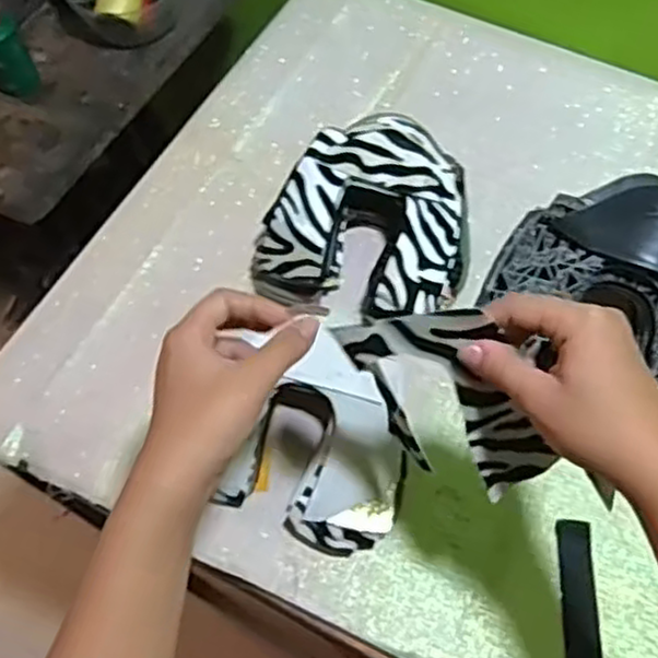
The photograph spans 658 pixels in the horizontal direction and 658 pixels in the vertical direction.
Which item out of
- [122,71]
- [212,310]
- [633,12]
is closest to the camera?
[212,310]

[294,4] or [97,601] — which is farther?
[294,4]

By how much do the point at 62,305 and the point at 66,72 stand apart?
0.293 m

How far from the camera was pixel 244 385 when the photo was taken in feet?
1.280

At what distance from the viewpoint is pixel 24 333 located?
2.204 ft

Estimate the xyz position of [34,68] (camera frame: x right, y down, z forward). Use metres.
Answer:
(-0.302, -0.269, 0.818)

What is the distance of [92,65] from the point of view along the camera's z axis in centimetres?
82.3

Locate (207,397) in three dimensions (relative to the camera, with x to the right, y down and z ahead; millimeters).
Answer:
(-59, 33, 388)

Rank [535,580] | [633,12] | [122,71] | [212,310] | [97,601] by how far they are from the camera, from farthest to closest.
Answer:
[122,71] → [633,12] → [535,580] → [212,310] → [97,601]

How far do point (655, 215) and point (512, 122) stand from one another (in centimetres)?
22.5

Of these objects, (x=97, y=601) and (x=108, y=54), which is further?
(x=108, y=54)

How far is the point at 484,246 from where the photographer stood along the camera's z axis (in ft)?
2.266

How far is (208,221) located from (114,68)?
21.6 cm

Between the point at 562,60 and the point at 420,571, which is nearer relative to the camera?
the point at 420,571

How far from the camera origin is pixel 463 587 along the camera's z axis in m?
0.564

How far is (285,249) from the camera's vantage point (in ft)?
2.120

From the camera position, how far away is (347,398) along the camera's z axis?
1.894 ft

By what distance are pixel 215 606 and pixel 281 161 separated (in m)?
0.396

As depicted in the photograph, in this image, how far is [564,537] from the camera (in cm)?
56.9

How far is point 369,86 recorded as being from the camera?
0.774 metres

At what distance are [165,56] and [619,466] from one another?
2.215 feet

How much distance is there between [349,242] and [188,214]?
149 mm

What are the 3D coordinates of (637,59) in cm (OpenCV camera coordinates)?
(30.7, -26.8, 75.2)
